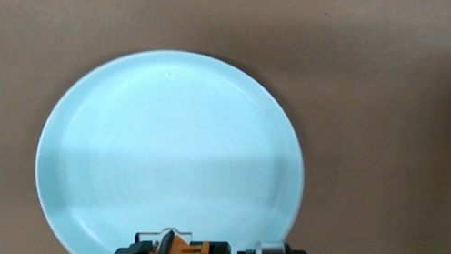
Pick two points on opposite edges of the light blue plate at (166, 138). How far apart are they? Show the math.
Physical size: about 17.8 cm
Edge pixels: (36, 174), (296, 136)
Size in the image = sqrt((296 - 36)^2 + (174 - 136)^2) = 263 px
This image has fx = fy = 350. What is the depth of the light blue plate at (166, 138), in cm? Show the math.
Depth = focal length * physical size / size in the image = 350 * 17.8 / 263 = 23.7 cm
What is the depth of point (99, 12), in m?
0.224
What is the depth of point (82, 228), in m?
0.262
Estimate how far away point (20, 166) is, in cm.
25.1
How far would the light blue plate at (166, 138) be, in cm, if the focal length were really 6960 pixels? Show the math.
Depth = focal length * physical size / size in the image = 6960 * 17.8 / 263 = 471.1 cm
